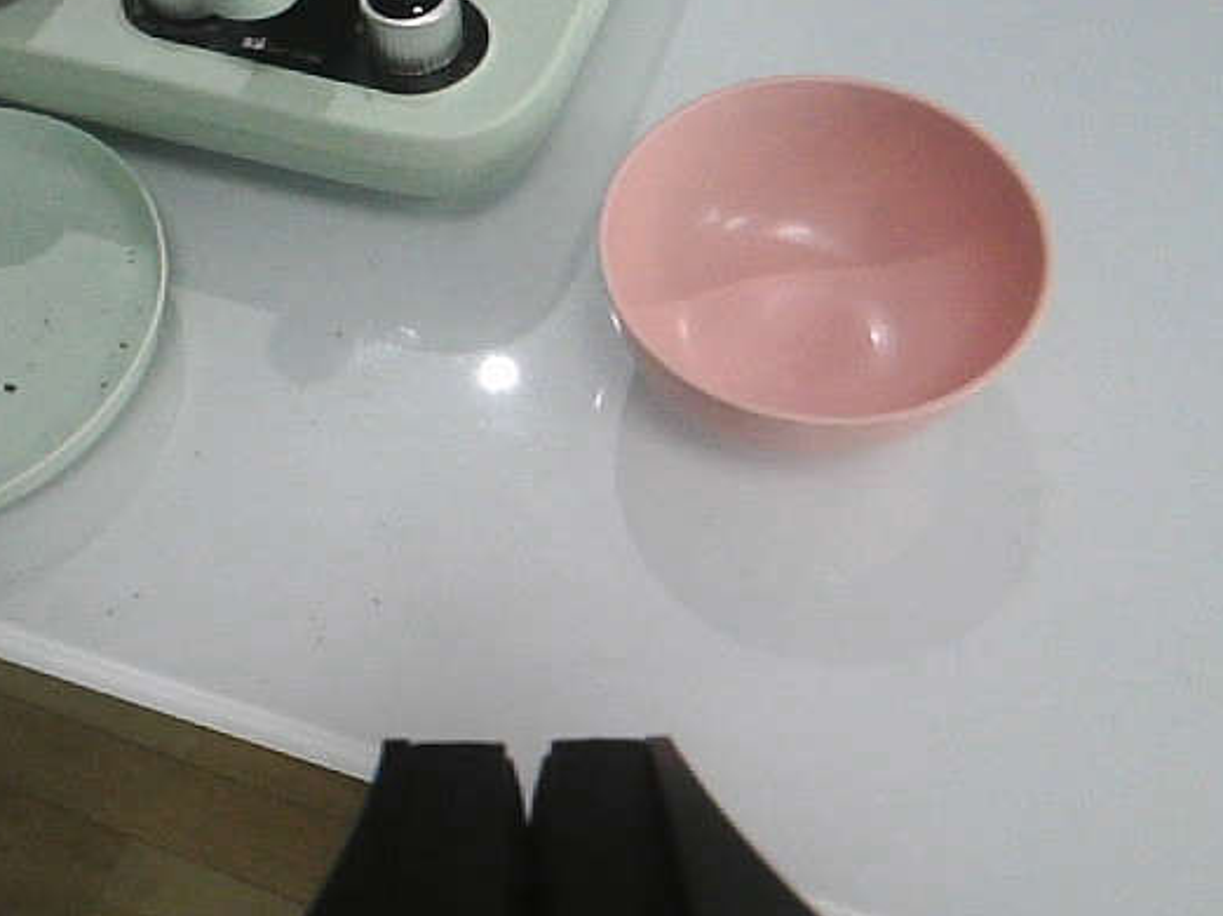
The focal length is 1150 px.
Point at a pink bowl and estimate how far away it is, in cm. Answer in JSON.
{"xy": [825, 250], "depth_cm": 39.9}
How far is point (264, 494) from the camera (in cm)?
38.8
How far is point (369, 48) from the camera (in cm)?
38.9
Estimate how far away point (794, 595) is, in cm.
36.2
